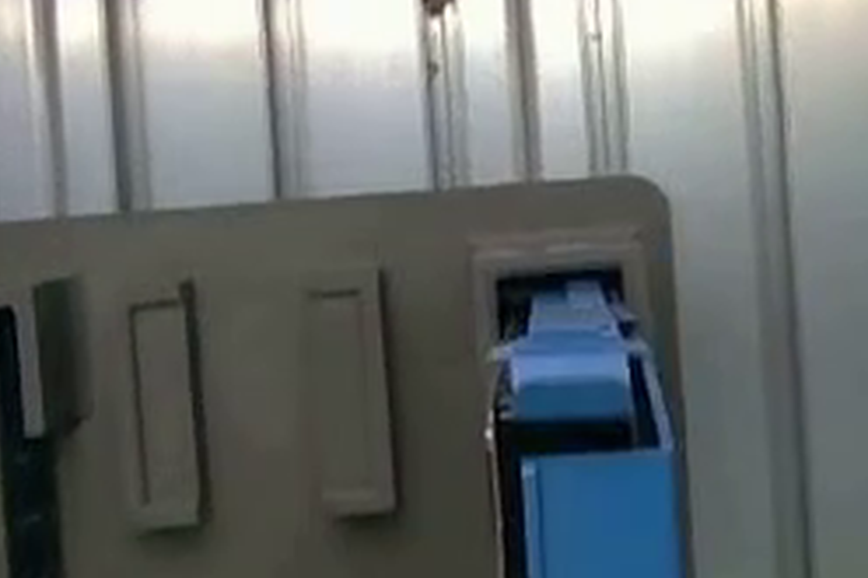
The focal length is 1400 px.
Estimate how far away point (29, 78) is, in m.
0.35
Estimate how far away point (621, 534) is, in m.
0.19
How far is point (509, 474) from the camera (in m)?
0.19
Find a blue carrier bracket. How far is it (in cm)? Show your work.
Pixel: (589, 439)
Edges: (521, 468), (674, 456)
Apparent size = √((674 − 521)² + (468 − 456)²) = 153 px
Actual size ≈ 2.1 cm
Depth = focal length × actual size / apparent size = 1400 × 2.1 / 153 = 19.2 cm
